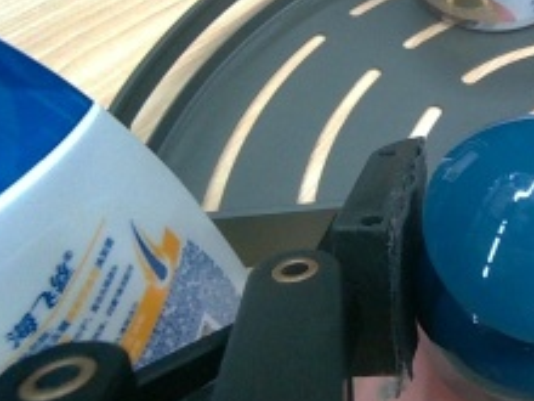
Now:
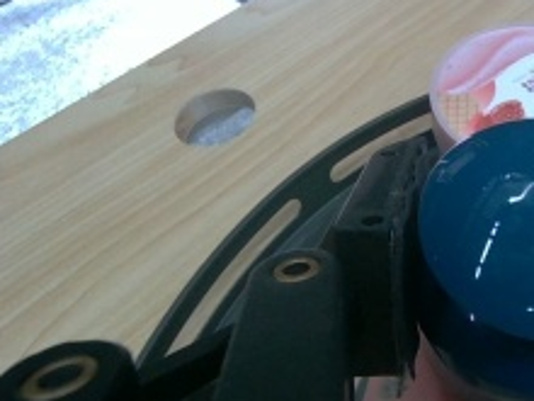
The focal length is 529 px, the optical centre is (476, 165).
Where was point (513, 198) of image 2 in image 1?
moved
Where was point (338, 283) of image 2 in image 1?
on the gripper
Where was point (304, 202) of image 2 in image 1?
out of view
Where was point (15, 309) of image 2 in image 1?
out of view
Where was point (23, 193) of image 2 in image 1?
out of view
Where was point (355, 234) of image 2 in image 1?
on the gripper
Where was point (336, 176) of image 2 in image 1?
out of view
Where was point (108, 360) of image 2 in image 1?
on the gripper
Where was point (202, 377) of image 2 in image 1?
on the gripper
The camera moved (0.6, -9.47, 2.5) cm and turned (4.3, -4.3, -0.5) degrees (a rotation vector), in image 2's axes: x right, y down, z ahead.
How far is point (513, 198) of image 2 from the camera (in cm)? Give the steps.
Match in image 1: it moved, so can't triangulate
Depth ≈ 7.8 cm
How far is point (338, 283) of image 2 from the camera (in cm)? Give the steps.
Match in image 1: it moves with the camera, so can't triangulate
Depth ≈ 7.0 cm
